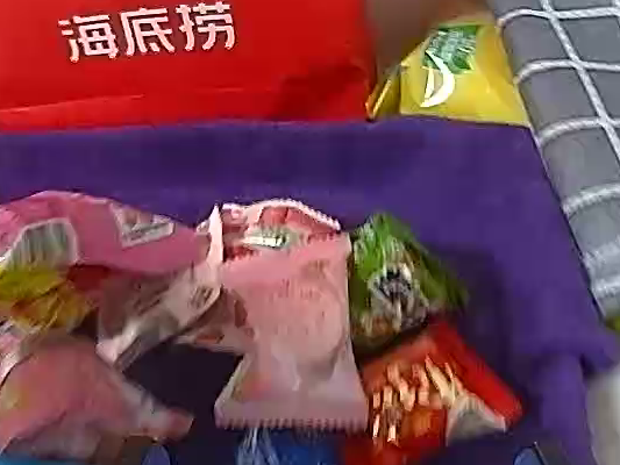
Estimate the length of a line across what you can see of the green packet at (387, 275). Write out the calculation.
Actual span ≈ 4.7 cm
Opposite edges: (361, 225), (415, 328)
Apparent span = √((415 − 361)² + (328 − 225)²) = 116 px
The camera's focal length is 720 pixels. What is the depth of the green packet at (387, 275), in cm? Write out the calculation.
Depth = focal length × actual span / apparent span = 720 × 4.7 / 116 = 29.2 cm
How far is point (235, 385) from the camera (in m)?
0.256
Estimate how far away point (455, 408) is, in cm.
26.0
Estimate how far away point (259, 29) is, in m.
0.341
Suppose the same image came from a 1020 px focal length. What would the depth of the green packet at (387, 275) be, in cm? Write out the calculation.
Depth = focal length × actual span / apparent span = 1020 × 4.7 / 116 = 41.3 cm
